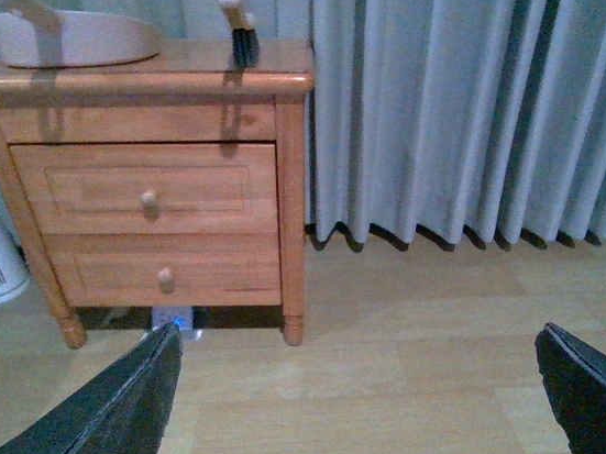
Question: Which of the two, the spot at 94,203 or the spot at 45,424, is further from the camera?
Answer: Given the spot at 94,203 and the spot at 45,424, the farther one from the lens is the spot at 94,203.

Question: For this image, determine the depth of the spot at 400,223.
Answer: The camera is separated from the spot at 400,223 by 111.5 centimeters.

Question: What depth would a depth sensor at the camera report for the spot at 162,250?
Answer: As far as I can tell, the spot at 162,250 is 73.5 centimeters from the camera.

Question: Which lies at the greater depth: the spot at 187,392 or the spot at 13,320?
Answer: Comparing how far the spot at 187,392 and the spot at 13,320 are from the camera, the farther is the spot at 13,320.

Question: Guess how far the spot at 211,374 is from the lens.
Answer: The distance between the camera and the spot at 211,374 comes out to 82.5 centimeters.

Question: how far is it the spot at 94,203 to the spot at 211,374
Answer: The real-world distance between the spot at 94,203 and the spot at 211,374 is approximately 37.3 centimeters.

